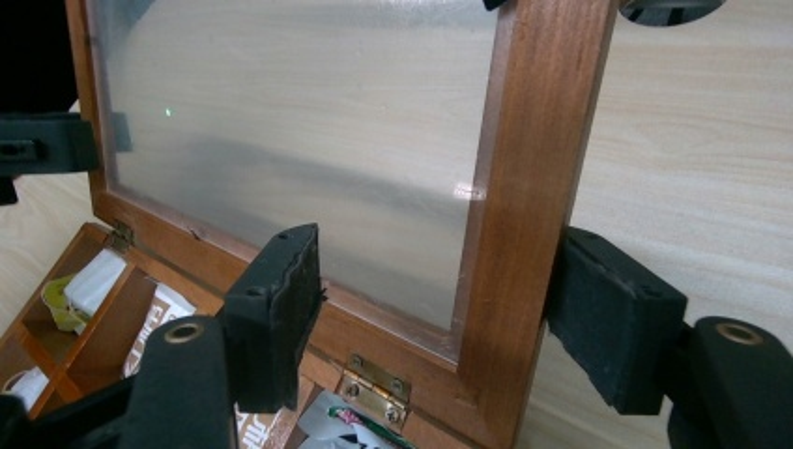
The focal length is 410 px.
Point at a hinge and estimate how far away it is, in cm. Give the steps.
Location: (373, 388)
Opposite edges: (366, 411), (386, 373)
Size in pixels = √((386 - 366)² + (411 - 373)²) = 43 px
True size ≈ 1.3 cm
Distance = focal length · true size / size in pixels = 410 · 1.3 / 43 = 12.4 cm
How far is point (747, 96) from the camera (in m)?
0.170
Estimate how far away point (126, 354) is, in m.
0.202
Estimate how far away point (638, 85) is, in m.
0.192
